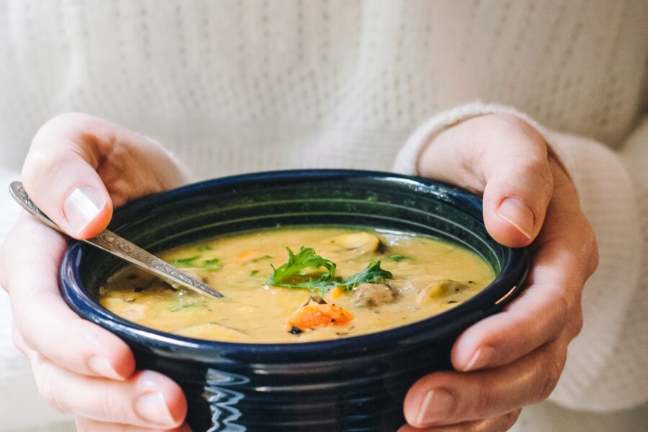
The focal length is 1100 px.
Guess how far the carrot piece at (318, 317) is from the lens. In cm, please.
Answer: 31.5 cm.
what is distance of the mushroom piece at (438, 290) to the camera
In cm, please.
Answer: 33.3 cm.
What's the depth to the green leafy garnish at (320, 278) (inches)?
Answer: 13.8 in.
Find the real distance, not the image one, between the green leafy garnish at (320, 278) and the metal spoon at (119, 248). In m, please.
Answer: 0.065 m.
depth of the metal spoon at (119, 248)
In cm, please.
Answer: 34.8 cm.
